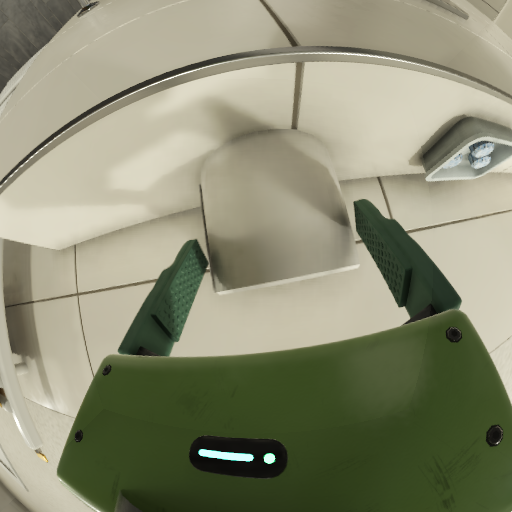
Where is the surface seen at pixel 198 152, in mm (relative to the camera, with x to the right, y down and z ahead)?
(-39, -69, 137)

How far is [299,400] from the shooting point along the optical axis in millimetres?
36

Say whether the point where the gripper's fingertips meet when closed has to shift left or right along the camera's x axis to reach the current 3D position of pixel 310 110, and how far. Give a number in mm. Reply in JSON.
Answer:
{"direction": "right", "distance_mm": 19}

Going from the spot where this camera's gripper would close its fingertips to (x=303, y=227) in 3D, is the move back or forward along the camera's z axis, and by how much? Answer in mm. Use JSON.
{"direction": "back", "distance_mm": 28}

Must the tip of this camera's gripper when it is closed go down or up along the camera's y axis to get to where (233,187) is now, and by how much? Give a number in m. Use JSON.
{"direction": "up", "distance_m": 0.026}

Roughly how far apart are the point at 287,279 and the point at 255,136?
8.8 centimetres

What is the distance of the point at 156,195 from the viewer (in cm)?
18.3

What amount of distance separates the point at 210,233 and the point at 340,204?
8.8 centimetres

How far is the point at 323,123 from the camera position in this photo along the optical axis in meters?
0.12

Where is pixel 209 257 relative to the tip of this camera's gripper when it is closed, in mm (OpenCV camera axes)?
(-49, 15, 29)

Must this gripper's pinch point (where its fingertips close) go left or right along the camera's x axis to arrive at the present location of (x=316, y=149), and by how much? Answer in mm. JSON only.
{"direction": "right", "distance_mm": 27}

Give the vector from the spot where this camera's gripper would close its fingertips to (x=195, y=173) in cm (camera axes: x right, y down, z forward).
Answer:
(-6.0, -5.0, 1.9)

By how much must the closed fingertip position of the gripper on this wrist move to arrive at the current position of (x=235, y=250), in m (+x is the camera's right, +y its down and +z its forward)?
(-0.024, 0.011, -0.018)

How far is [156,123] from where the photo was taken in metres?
0.10

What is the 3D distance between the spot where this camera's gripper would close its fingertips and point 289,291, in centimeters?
8.7

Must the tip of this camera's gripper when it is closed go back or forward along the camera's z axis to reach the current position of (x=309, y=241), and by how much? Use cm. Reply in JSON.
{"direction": "back", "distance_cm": 2.8}

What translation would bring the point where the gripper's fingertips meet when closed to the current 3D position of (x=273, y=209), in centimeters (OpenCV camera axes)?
(-0.3, -1.1, -2.6)

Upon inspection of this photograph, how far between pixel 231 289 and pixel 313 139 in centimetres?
11.2

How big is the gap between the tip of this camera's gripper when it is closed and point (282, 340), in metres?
0.12

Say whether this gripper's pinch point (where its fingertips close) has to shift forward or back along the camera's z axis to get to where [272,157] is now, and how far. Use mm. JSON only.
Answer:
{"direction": "back", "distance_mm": 21}
